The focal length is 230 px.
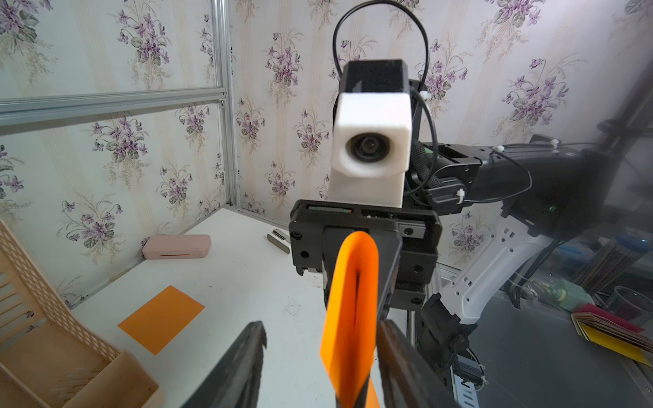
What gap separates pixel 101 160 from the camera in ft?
1.72

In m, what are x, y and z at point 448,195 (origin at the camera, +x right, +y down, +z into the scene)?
(0.125, -0.005, 0.227)

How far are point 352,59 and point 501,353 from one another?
0.80 m

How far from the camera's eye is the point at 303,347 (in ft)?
1.63

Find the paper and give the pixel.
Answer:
[349,311]

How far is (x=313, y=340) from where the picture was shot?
20.06 inches

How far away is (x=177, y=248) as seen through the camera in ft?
2.13

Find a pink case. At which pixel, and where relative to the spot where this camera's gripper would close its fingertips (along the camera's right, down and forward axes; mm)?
(177, 246), offset (-415, 71, 559)

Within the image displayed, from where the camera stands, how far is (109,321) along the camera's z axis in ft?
1.59

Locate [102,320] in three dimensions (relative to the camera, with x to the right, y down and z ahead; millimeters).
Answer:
(-468, 238, 486)

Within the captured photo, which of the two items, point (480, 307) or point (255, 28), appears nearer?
point (480, 307)

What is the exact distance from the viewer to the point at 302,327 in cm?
53.2

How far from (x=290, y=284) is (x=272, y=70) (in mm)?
617

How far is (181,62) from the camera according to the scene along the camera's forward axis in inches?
25.07

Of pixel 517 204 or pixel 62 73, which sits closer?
pixel 517 204

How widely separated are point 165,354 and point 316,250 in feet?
1.61

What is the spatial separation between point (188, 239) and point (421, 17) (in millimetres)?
842

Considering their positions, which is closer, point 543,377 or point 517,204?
point 517,204

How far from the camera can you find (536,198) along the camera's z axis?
335 millimetres
